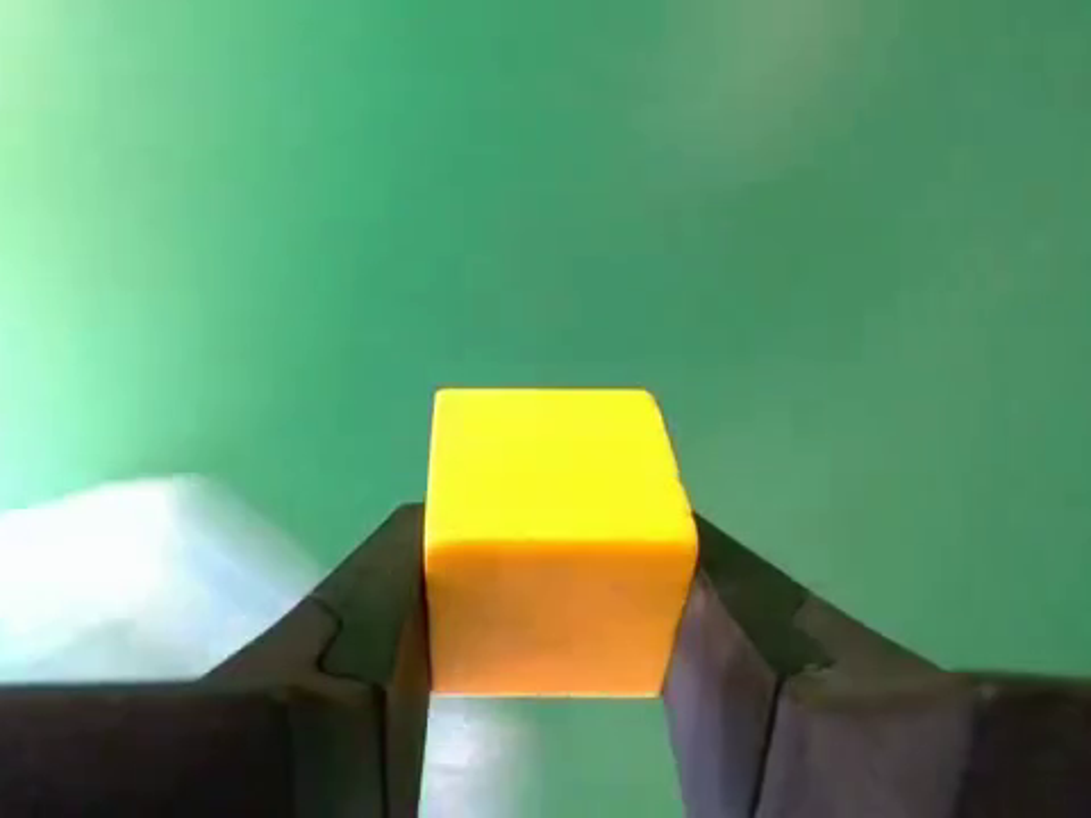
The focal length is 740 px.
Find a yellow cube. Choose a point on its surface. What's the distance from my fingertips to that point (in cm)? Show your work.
Where the fingertips would meet: pixel (537, 545), depth ≈ 11.0 cm
Yellow cube: pixel (558, 514), depth ≈ 8.3 cm
Forward = object depth − fingertip depth = 8.3 − 11.0 = -2.7 cm
Right of the fingertips ≈ 0.0 cm
Down from the fingertips ≈ -0.8 cm
Distance = √(forward² + right² + down²) = √((-2.7)² + 0.0² + (-0.8)²) = 2.8 cm
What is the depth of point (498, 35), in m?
0.210
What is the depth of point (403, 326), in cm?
24.1
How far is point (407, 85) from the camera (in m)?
0.221
